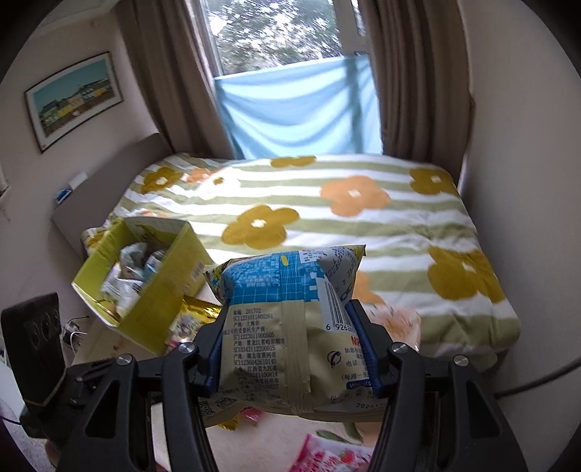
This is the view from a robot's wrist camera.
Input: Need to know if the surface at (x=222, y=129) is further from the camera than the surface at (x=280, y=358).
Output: Yes
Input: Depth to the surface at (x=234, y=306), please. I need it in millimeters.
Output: 90mm
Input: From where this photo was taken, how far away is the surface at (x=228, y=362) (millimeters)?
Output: 73mm
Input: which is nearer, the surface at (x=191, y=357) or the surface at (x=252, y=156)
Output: The surface at (x=191, y=357)
